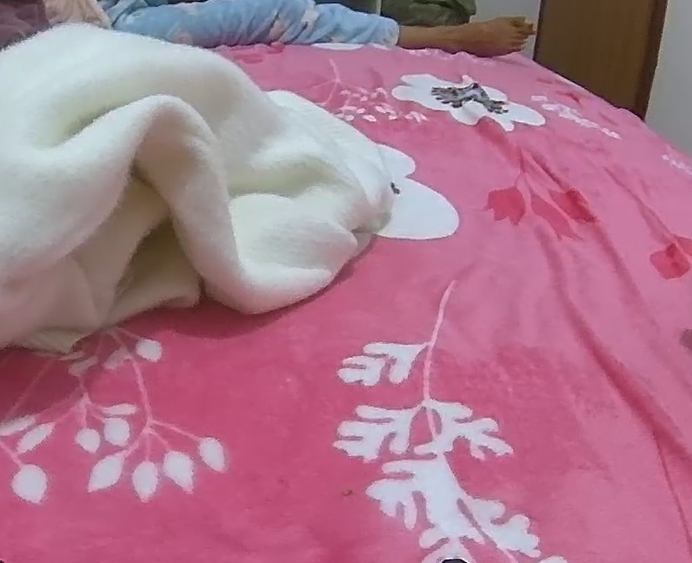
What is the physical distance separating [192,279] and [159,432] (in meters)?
0.106

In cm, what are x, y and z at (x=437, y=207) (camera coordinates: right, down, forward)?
(7.3, -6.0, 51.3)

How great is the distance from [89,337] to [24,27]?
2.532 feet

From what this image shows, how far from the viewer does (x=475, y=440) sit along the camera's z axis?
27.3cm

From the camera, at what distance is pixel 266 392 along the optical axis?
0.290 metres

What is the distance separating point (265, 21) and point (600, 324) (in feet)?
2.887

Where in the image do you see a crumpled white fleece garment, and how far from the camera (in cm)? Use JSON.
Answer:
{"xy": [91, 189], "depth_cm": 25.3}

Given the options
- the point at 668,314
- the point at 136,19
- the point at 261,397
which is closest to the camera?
the point at 261,397

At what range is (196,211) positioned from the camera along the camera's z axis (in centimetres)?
30.3

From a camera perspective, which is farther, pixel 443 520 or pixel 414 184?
pixel 414 184

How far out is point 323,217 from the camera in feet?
1.254

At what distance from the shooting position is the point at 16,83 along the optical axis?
276 millimetres

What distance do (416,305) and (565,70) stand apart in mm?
2395

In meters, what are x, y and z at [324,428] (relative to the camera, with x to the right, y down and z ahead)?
(-0.009, 0.062, 0.270)

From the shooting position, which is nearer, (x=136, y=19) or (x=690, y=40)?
(x=136, y=19)

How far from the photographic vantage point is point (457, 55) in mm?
1191

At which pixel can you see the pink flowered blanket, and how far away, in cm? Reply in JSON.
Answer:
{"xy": [317, 356], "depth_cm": 31.9}

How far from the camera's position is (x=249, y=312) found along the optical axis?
34.5 centimetres

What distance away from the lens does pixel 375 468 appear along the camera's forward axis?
0.252m
